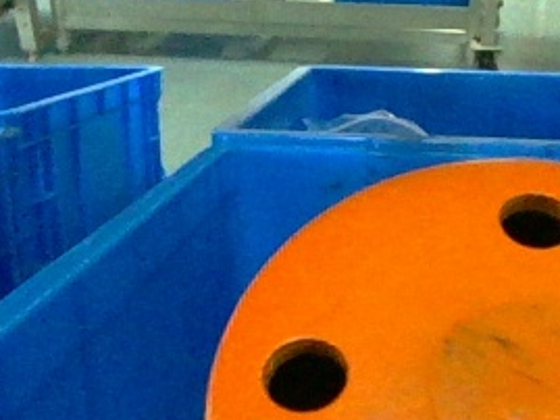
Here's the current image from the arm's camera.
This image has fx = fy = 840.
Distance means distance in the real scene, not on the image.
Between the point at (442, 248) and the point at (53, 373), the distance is 10.2 inches.
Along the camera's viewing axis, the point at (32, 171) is 28.1 inches out.
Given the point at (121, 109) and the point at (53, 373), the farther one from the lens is the point at (121, 109).
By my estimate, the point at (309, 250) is 2.7 inches from the camera.
